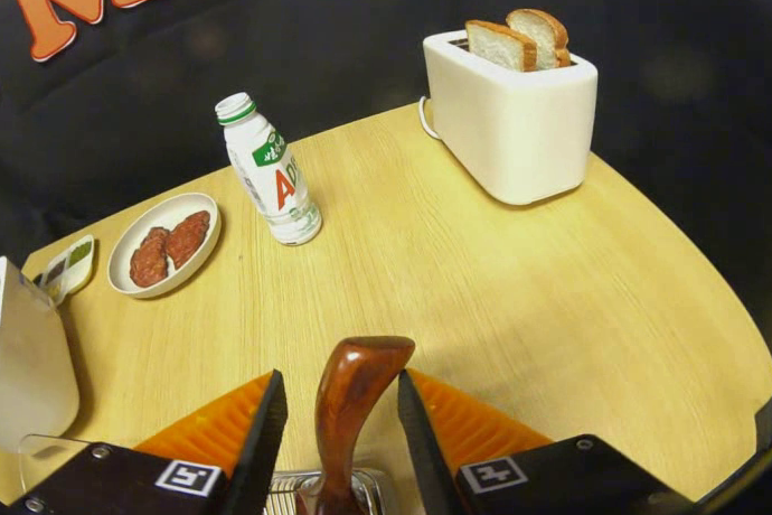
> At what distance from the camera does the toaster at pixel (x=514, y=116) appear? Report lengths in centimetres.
~27.2 centimetres
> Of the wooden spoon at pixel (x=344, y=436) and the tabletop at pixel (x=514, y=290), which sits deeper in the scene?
the tabletop
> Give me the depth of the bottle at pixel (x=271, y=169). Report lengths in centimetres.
~34.5 centimetres
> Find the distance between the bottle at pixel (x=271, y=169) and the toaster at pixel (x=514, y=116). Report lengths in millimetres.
~232 millimetres
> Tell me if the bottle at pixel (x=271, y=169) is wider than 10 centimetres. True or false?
false
